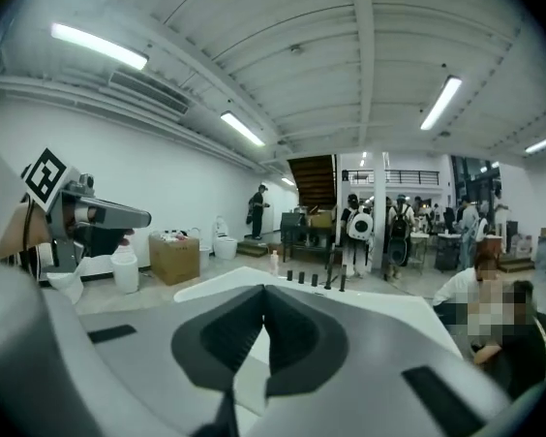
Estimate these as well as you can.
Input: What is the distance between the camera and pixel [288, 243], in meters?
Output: In this image, the depth of pixel [288, 243] is roughly 3.868 meters.
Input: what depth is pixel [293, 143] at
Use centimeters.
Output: Seen from the camera, pixel [293, 143] lies at a depth of 361.0 centimeters.
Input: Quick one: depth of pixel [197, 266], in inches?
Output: The z-distance from the camera to pixel [197, 266] is 90.3 inches.
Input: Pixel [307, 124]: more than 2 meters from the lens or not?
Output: yep
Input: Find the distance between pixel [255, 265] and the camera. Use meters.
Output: Pixel [255, 265] appears at a camera distance of 3.276 meters.
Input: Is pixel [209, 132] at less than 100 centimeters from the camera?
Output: nope
